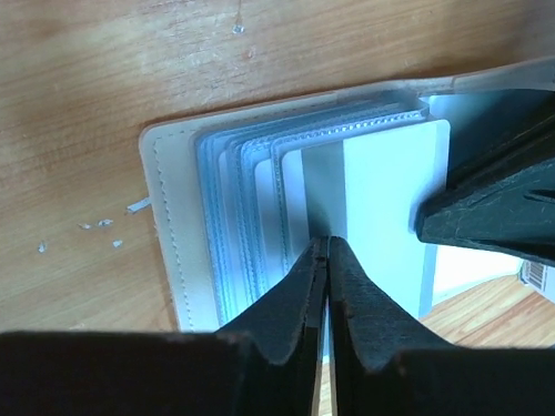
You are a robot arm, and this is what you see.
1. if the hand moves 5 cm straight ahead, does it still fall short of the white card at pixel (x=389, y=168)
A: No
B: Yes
A
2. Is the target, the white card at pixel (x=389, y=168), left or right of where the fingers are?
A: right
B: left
A
